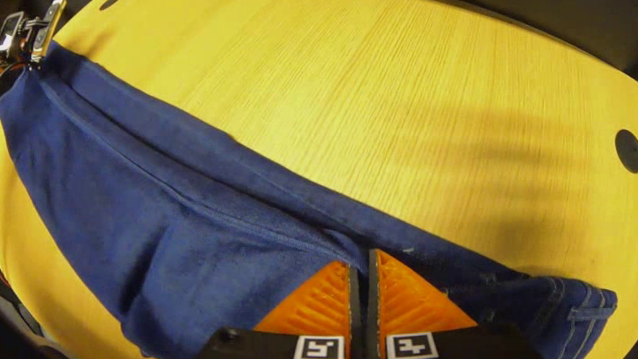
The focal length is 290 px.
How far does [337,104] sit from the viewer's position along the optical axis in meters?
0.181

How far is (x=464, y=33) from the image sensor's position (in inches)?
7.25

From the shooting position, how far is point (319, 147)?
0.583 ft

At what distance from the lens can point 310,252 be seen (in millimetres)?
153

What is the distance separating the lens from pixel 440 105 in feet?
0.565

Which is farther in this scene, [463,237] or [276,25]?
[276,25]

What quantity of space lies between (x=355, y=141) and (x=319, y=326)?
124 mm

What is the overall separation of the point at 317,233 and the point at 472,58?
0.184 metres

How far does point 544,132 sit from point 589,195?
0.070m

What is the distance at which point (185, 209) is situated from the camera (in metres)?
0.175

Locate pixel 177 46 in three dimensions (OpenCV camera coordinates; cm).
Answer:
(-14.2, -13.5, 22.1)

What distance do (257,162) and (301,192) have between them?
3.7cm

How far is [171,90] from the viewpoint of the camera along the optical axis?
8.07 inches

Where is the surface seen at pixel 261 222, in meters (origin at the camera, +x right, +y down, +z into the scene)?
(-0.033, 0.028, 0.160)

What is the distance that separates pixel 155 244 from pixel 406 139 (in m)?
0.191

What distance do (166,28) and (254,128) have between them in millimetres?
192

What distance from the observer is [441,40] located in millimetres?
185

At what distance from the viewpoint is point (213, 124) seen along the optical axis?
0.625ft

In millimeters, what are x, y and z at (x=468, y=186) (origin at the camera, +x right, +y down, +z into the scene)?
(92, 8, 160)
